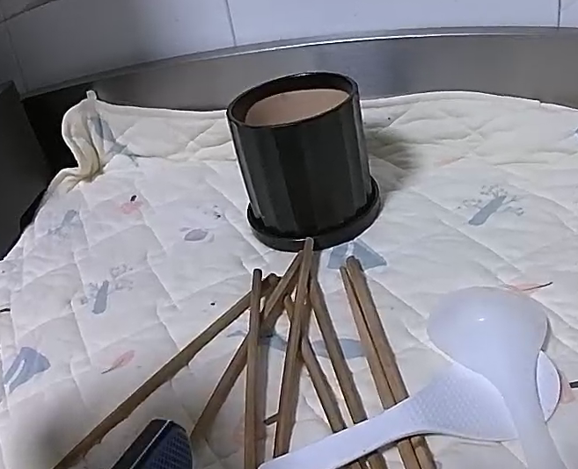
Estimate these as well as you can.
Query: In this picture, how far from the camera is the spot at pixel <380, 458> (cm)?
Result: 26.4 centimeters
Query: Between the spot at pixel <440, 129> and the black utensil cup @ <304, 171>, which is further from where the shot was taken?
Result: the spot at pixel <440, 129>
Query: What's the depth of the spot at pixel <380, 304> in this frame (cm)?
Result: 36.2 centimeters
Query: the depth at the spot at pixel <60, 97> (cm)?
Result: 62.5 centimeters
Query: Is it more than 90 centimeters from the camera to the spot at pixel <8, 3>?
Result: no
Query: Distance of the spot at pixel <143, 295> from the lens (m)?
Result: 0.431 meters
